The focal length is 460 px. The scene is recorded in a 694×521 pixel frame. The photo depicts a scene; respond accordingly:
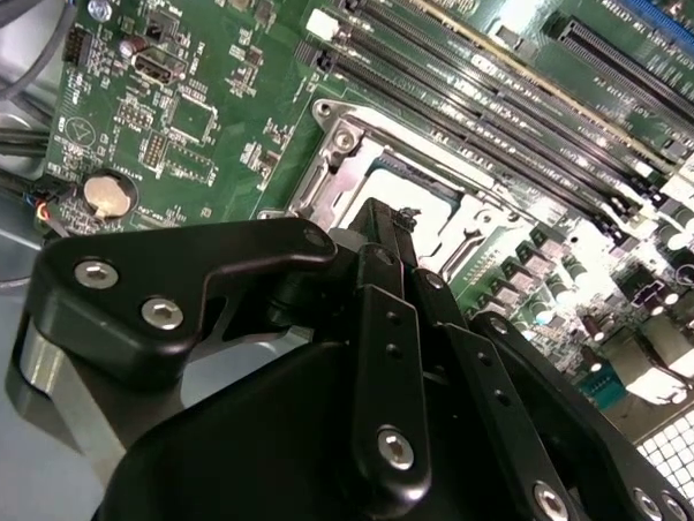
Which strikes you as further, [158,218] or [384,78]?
[158,218]

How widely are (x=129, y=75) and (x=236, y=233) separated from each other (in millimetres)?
119

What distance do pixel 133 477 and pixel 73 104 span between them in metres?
0.18

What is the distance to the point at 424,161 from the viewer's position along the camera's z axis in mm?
186

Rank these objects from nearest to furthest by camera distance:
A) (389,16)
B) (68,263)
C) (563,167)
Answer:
(68,263) < (389,16) < (563,167)

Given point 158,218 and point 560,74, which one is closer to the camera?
point 560,74

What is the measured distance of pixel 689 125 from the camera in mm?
166

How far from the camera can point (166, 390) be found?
0.07m

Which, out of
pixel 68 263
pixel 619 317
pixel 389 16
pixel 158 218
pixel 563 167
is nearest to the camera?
pixel 68 263

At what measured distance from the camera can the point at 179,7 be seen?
16.1cm

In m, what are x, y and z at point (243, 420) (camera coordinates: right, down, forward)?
(-0.015, 0.023, 0.065)

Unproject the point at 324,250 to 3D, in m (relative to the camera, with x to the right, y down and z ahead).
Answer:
(-0.005, -0.002, 0.109)

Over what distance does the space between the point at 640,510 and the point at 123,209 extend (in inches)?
8.02

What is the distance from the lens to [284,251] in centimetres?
10.0

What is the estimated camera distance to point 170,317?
7.0 cm

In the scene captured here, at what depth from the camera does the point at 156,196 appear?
203 mm

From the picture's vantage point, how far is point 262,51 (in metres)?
0.17

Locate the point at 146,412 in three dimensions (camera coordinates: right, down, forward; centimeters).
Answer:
(-3.0, 2.2, 6.7)

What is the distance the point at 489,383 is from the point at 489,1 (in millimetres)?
135

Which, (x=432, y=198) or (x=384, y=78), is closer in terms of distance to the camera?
(x=384, y=78)

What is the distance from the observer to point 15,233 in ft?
0.69

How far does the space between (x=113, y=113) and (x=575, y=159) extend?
0.19 meters

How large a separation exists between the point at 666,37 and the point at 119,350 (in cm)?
19.6
